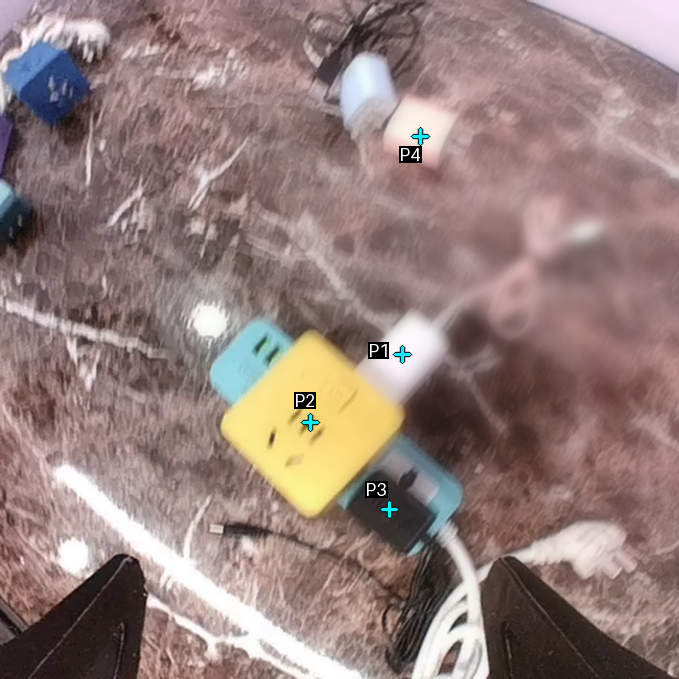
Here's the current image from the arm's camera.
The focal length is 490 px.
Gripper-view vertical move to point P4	Up
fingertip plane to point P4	0.28 m
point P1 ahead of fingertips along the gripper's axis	0.14 m
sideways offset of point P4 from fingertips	Right: 0.07 m
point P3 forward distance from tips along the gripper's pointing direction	0.11 m
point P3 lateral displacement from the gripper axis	Right: 0.04 m
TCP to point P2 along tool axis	0.11 m
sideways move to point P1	Right: 0.04 m
